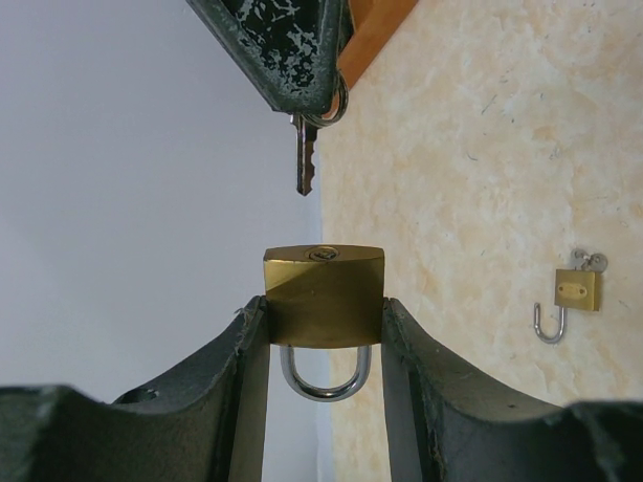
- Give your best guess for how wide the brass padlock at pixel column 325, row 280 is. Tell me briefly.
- The brass padlock at pixel column 325, row 280 is roughly 1.4 inches across.
